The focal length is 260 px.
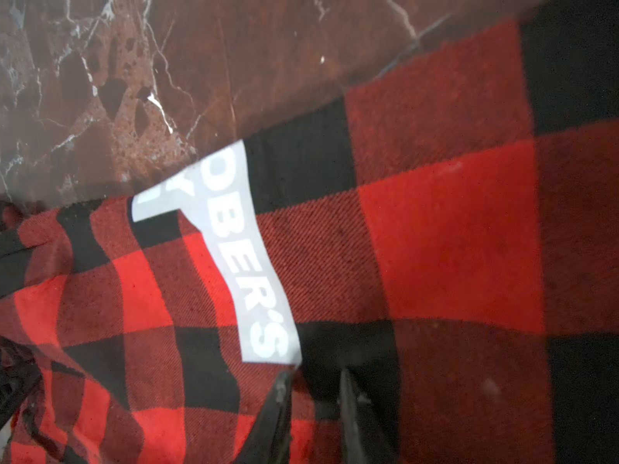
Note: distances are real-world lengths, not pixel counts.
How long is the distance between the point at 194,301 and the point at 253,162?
6.5 centimetres

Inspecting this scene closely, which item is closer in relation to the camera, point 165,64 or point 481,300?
point 481,300

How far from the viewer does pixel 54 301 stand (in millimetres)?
147

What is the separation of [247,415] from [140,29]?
189 mm

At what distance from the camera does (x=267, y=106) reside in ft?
0.35

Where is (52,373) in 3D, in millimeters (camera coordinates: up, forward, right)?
(-102, 202, -197)

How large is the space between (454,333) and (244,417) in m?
0.09

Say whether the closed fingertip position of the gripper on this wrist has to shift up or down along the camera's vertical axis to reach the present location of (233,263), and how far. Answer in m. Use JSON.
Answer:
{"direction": "up", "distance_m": 0.040}

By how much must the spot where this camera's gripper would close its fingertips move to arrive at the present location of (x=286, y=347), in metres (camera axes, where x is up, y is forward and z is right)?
(0.012, 0.000, -0.008)

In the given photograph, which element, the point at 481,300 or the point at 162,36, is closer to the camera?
the point at 481,300

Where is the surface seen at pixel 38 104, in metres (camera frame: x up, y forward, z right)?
(0.096, 0.212, -0.217)

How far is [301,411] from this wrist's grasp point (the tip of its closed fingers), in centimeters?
1.2

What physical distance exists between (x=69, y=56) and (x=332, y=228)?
22.9 cm

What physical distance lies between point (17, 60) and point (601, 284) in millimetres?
381

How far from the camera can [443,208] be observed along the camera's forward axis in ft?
0.21

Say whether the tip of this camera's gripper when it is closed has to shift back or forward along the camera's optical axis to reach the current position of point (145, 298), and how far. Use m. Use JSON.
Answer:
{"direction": "forward", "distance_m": 0.035}

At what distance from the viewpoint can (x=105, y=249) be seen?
0.449ft

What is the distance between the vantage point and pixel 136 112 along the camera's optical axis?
15.1cm

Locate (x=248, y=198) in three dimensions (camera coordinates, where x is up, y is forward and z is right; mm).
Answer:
(11, 89, -21)

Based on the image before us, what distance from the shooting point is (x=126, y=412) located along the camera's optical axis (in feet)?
0.48

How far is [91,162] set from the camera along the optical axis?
18.1 centimetres

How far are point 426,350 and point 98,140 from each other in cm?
21.8

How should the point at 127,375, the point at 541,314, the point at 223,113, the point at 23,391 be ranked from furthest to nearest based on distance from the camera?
1. the point at 23,391
2. the point at 127,375
3. the point at 223,113
4. the point at 541,314

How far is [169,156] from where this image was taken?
14.0cm

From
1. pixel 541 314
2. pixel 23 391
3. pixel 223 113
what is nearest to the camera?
pixel 541 314

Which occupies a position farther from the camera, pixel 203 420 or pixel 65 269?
pixel 65 269

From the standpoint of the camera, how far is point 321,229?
79 millimetres
